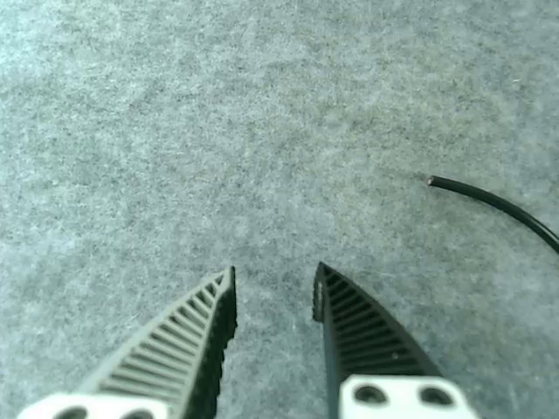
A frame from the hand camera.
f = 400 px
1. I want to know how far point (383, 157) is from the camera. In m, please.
0.171
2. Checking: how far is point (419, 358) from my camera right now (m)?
0.084
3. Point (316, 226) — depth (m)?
0.162
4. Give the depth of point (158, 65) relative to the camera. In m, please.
0.181
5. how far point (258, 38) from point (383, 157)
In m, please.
0.080
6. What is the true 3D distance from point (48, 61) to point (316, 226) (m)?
0.141
